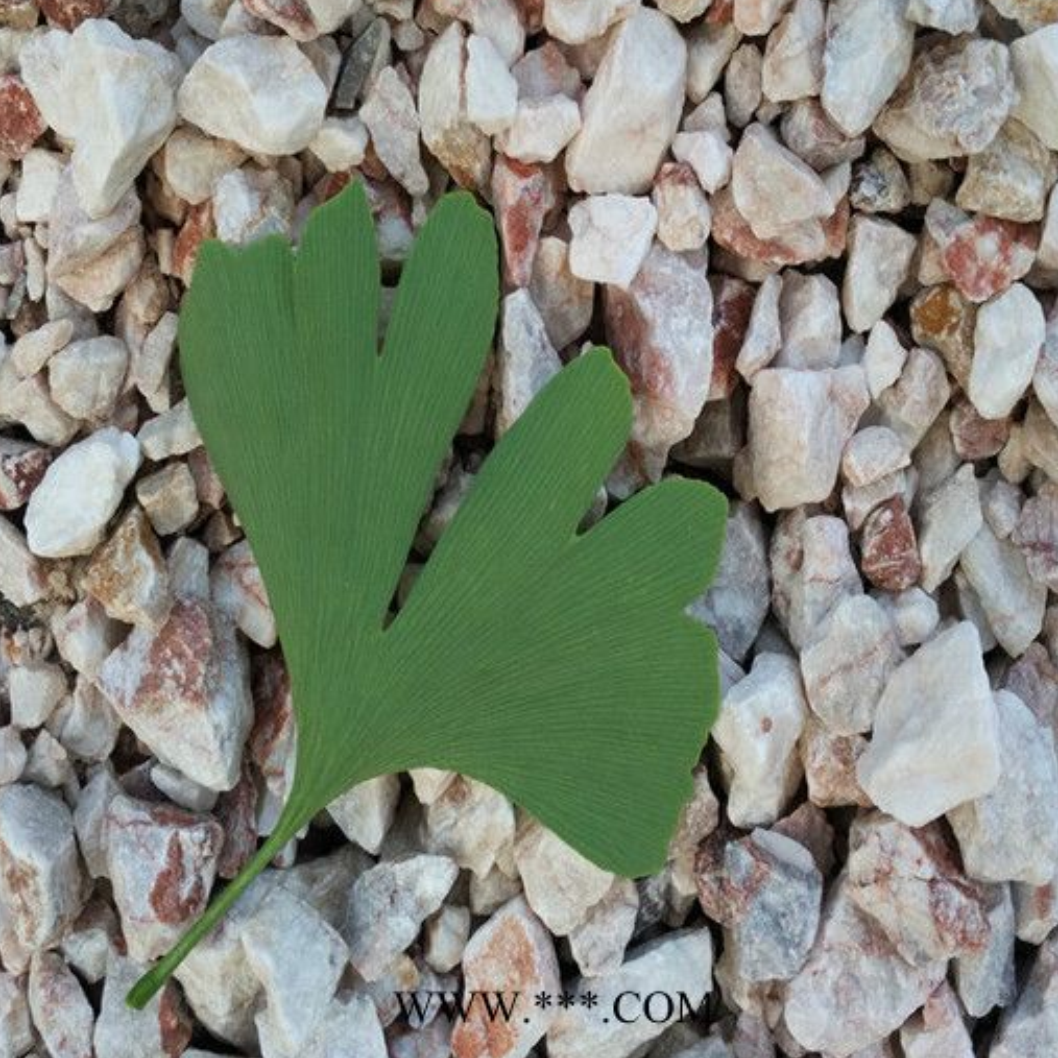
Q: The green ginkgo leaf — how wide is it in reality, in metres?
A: 0.075
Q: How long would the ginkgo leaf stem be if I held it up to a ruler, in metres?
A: 0.028
